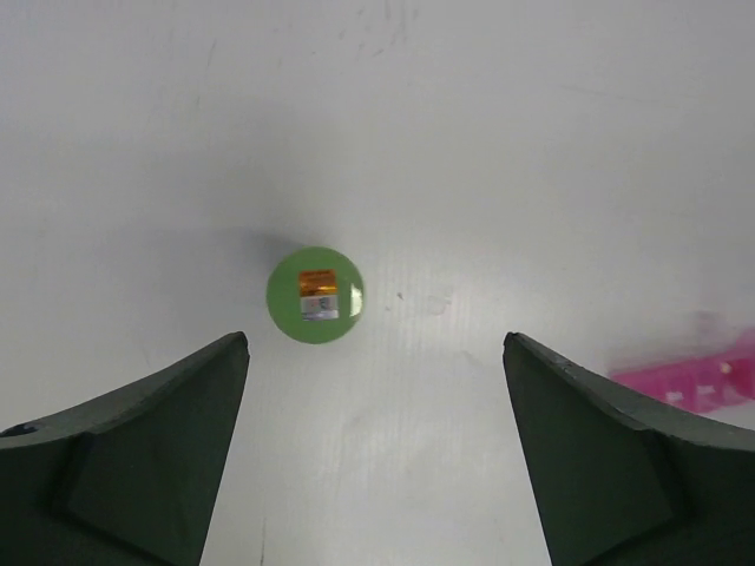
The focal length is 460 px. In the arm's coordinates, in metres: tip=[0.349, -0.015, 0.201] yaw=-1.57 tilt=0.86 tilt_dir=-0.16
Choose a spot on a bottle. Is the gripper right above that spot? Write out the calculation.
Bottle: pixel (315, 295)
Spot straight below the gripper: (346, 317)
Gap right in the picture ≈ -0.015 m
Gap up in the picture ≈ 0.011 m
Picture right, in the arm's axes = (cos(yaw), sin(yaw)) = (cos(-1.57), sin(-1.57)) = (0.001, -1.000)
Picture up, in the arm's axes = (-sin(yaw), cos(yaw)) = (1.000, 0.001)
Move = gap right * picture right + gap up * picture up = -0.015 * (0.001, -1.000) + 0.011 * (1.000, 0.001) = (0.011, 0.015) m
Goal = tip + move = (0.349, -0.015) + (0.011, 0.015) = (0.360, 0.000) m
Length of the move = sqrt(0.011^2 + 0.015^2) = 0.019 m
Lined up (within 0.02 m)? 0.019 < 0.02, so yes
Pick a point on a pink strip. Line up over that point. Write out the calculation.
Pink strip: pixel (702, 379)
Spot straight below the gripper: (346, 317)
Gap right in the picture ≈ 0.294 m
Gap up in the picture ≈ -0.063 m
Picture right, in the arm's axes = (cos(yaw), sin(yaw)) = (cos(-1.57), sin(-1.57)) = (0.001, -1.000)
Picture up, in the arm's axes = (-sin(yaw), cos(yaw)) = (1.000, 0.001)
Move = gap right * picture right + gap up * picture up = 0.294 * (0.001, -1.000) + (-0.063) * (1.000, 0.001) = (-0.063, -0.294) m
Goal = tip + move = (0.349, -0.015) + (-0.063, -0.294) = (0.286, -0.309) m
Length of the move = sqrt((-0.063)^2 + (-0.294)^2) = 0.301 m
Lined up before moving (within 0.02 m)? 0.301 >= 0.02, so no
